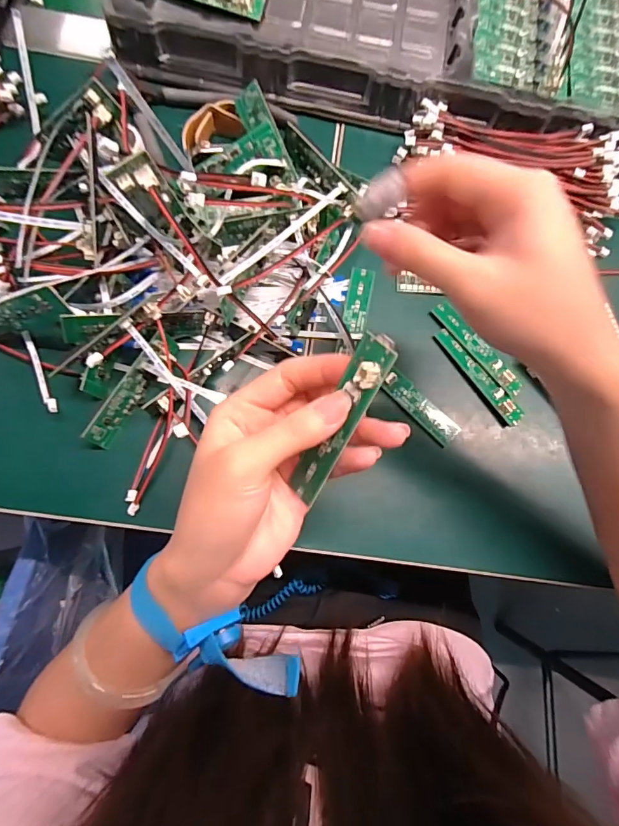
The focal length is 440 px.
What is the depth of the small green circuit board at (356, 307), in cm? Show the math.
Edge pixels: (363, 268), (351, 337)
Physical span ≈ 5.1 cm
Span in the image = sqrt((363 - 351)^2 + (337 - 268)^2) = 70 px
Distance from the camera = focal length * physical span / span in the image = 440 * 5.1 / 70 = 32.1 cm
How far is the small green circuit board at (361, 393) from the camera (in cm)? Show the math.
Edge pixels: (385, 335), (301, 499)
Physical span ≈ 7.8 cm
Span in the image = sqrt((385 - 301)^2 + (499 - 335)^2) = 184 px
Distance from the camera = focal length * physical span / span in the image = 440 * 7.8 / 184 = 18.7 cm
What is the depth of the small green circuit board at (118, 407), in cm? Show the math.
Edge pixels: (143, 360), (84, 442)
Physical span ≈ 6.5 cm
Span in the image = sqrt((143 - 84)^2 + (442 - 360)^2) = 101 px
Distance from the camera = focal length * physical span / span in the image = 440 * 6.5 / 101 = 28.3 cm
